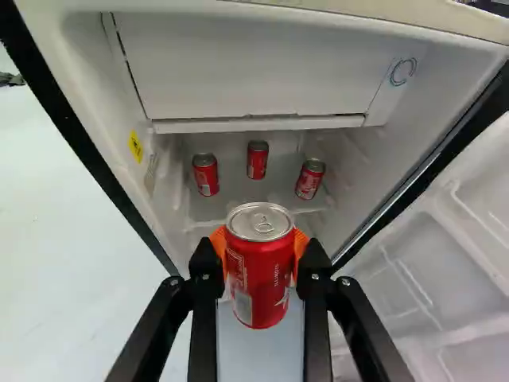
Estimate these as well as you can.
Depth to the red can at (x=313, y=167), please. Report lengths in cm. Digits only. 45.6
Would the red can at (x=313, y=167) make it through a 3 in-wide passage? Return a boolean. True
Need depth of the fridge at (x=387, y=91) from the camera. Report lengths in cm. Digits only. 29.0
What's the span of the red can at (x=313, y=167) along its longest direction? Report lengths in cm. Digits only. 10.9
